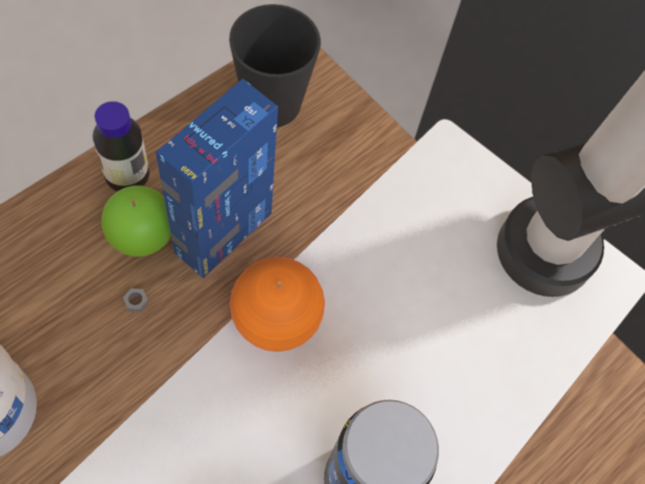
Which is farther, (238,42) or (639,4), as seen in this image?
(639,4)

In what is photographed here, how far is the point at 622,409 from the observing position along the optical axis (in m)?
0.742

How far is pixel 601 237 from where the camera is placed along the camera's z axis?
77.8 cm

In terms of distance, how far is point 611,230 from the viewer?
1249mm

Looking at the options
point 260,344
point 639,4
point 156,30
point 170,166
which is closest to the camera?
point 170,166

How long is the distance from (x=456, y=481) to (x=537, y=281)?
0.197 metres

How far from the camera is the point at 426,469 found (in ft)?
1.853

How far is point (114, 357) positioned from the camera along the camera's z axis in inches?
28.48

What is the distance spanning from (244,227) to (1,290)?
22.7cm

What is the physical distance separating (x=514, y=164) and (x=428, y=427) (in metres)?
0.844

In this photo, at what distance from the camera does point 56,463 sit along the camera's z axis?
2.233ft

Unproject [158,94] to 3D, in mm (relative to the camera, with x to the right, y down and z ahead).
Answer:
(-355, -318, 1768)

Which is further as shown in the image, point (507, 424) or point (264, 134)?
point (507, 424)

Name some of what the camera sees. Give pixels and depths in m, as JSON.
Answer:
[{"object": "nut", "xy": [135, 294], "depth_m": 0.744}, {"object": "box", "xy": [219, 177], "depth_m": 0.635}]

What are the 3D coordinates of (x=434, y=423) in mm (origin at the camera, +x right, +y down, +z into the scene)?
(99, 160, 721)

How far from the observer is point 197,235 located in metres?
0.681

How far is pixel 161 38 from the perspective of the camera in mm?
1834

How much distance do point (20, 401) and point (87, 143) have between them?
1.128 meters
